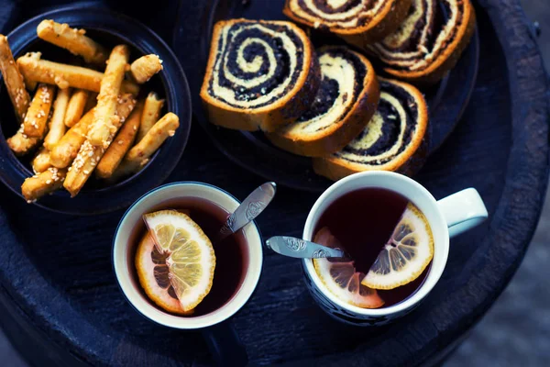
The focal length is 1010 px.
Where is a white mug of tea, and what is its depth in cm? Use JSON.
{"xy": [387, 260], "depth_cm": 60.6}
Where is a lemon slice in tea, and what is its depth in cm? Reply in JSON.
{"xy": [183, 255], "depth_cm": 59.3}
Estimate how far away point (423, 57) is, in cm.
69.0
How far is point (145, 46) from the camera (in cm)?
65.3
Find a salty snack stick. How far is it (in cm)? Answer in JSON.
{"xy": [64, 74], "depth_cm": 62.4}
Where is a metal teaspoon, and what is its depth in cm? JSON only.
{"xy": [302, 248], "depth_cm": 58.8}
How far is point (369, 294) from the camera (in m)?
0.602
